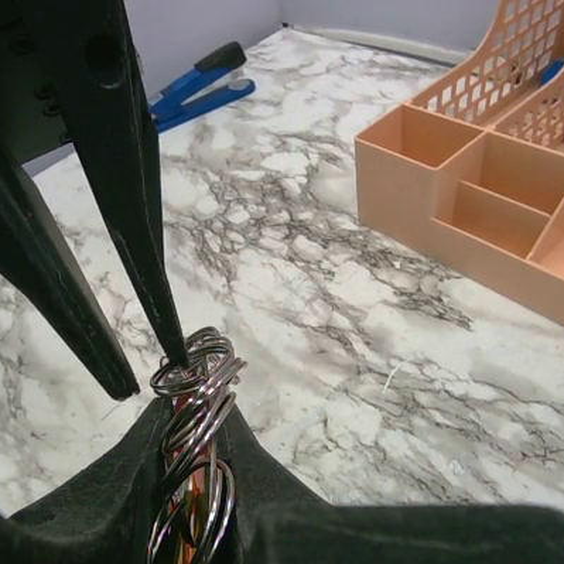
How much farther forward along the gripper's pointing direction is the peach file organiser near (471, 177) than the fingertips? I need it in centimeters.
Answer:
Around 30.1cm.
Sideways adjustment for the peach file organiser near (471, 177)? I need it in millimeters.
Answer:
216mm to the right.
